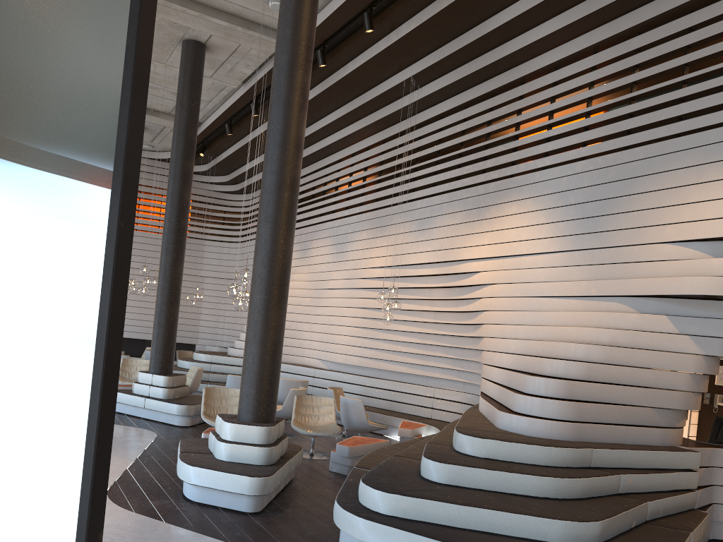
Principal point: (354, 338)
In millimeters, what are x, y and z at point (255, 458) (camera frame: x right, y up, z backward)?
(-914, -1108, -5745)

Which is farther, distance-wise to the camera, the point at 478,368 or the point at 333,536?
the point at 478,368

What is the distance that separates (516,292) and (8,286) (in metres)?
7.12

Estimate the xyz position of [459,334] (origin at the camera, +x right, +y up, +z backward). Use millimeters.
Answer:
(1617, 53, -9583)

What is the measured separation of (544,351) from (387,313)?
3045 mm

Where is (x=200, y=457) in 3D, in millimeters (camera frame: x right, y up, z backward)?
(-1440, -1121, -5843)

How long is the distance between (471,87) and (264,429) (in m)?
6.10

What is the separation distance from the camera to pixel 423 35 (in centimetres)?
841

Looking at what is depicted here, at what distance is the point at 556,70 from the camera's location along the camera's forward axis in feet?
25.4

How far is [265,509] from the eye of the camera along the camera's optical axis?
564 cm

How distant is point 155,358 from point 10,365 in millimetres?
8771

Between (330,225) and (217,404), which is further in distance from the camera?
(330,225)

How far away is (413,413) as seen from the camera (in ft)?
35.1

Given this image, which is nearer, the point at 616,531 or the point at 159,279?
the point at 616,531

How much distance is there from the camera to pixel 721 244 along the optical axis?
5.79 m

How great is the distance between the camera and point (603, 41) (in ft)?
23.0

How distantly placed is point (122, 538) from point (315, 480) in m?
2.68

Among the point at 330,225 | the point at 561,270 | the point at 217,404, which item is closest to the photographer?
the point at 561,270

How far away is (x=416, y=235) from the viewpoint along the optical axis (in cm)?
999

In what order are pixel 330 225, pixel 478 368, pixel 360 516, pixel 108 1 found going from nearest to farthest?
1. pixel 108 1
2. pixel 360 516
3. pixel 478 368
4. pixel 330 225

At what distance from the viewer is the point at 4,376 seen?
1.38m

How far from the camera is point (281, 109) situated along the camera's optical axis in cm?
595

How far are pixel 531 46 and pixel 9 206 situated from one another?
7675 mm
